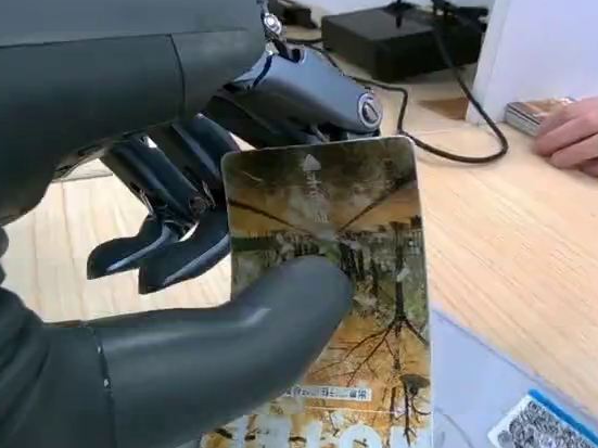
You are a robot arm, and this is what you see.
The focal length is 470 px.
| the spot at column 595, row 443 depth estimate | 114 millimetres |
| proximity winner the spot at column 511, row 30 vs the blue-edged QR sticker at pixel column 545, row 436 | the blue-edged QR sticker at pixel column 545, row 436 |
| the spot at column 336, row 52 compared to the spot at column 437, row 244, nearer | the spot at column 437, row 244 |
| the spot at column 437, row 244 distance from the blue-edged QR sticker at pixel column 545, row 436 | 118 millimetres |
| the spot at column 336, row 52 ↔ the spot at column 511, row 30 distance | 223 millimetres |
